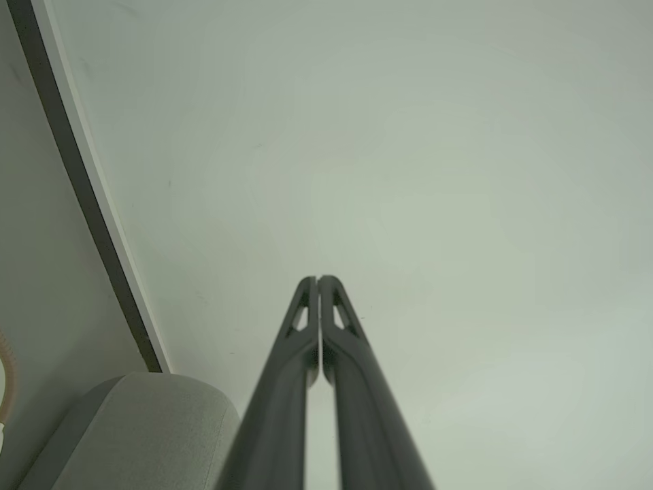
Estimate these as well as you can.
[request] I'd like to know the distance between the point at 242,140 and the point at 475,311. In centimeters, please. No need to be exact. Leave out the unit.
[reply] 64
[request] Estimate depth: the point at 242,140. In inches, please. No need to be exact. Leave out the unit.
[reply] 23
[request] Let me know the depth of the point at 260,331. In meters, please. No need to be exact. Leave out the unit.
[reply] 0.83
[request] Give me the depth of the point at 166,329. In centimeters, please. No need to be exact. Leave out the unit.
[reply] 83
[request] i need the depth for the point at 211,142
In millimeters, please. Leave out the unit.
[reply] 595
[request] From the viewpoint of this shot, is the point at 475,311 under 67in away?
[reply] yes
